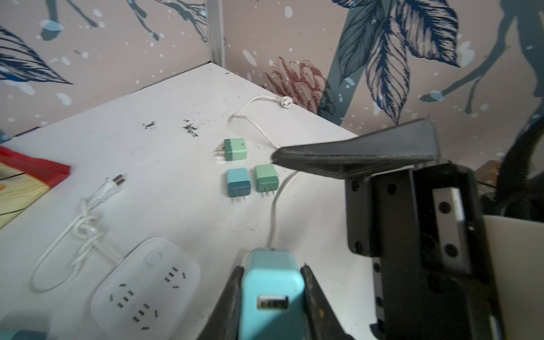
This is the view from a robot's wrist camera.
Input: I need to know which of pixel 138,301 and the turquoise plug near 272,282 is farther from the camera.
Output: pixel 138,301
Input: Depth estimate for pixel 110,19, please. Roughly is fine.
Output: roughly 44 centimetres
Input: Where along the depth axis is pixel 178,190, counting from the camera? Roughly is fine.
Output: roughly 35 centimetres
Input: So how far away from us is pixel 167,250 in this picture? Roughly is fine.
Output: roughly 26 centimetres
Input: Quick one: depth of pixel 289,191? Roughly is fine.
Output: roughly 38 centimetres
